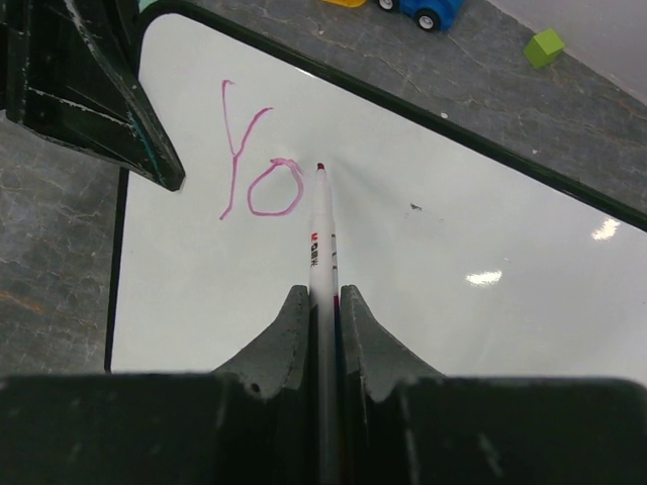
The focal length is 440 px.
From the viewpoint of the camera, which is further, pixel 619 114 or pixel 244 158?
pixel 619 114

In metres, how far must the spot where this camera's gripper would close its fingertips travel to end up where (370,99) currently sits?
0.09

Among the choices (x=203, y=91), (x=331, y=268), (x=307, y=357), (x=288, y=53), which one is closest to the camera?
(x=307, y=357)

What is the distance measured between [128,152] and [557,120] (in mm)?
413

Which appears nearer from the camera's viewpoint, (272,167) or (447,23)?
(272,167)

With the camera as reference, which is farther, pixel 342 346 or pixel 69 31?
pixel 69 31

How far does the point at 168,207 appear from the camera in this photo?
0.25 metres

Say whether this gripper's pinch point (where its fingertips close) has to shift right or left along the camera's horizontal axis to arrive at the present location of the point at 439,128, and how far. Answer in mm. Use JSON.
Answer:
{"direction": "right", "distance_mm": 47}

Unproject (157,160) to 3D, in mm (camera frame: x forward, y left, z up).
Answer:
(228, 86, 43)

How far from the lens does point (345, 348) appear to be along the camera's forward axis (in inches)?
3.59

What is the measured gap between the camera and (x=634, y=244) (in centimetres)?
17.5

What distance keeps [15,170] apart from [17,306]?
5.15 inches

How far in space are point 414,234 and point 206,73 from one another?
0.406 feet

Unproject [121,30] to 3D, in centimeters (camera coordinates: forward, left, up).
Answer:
(21.0, 9.7, 10.2)

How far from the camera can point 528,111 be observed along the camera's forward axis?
447 millimetres

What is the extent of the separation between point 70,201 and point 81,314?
0.353 ft

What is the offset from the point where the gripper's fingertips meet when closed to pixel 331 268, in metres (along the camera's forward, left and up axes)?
(0.003, -0.001, 0.009)

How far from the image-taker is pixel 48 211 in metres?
0.41

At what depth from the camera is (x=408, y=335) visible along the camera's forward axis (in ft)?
0.77

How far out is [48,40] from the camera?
203 millimetres

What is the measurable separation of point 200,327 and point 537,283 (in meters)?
0.20

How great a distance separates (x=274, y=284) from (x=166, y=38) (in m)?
0.13

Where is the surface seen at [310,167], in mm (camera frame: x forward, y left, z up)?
(208, 6, 36)

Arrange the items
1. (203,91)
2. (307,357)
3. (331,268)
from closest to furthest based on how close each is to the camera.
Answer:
(307,357)
(331,268)
(203,91)

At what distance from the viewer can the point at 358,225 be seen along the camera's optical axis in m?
0.21

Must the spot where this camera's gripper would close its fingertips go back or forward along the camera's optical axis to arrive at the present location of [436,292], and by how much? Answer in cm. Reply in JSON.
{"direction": "forward", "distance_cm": 6.7}

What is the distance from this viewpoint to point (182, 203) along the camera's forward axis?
0.24 metres
